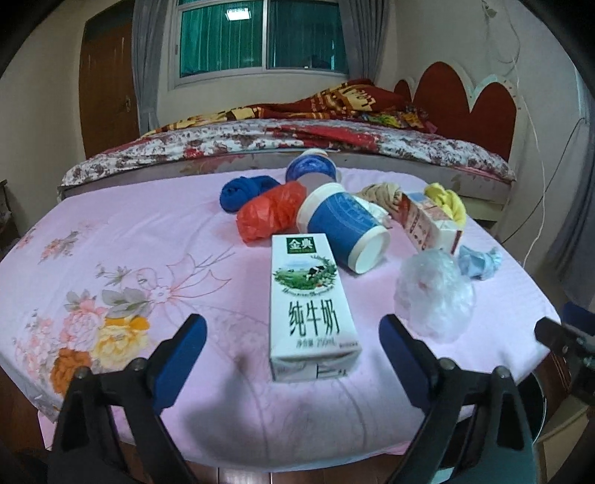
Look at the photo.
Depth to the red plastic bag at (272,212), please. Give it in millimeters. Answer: 250 mm.
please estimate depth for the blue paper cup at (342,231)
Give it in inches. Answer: 8.3 in.
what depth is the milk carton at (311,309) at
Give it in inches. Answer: 5.6 in.
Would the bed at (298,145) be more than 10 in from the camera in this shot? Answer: Yes.
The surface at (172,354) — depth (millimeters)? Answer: 76 mm.
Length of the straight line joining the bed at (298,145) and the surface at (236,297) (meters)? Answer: 0.501 m.
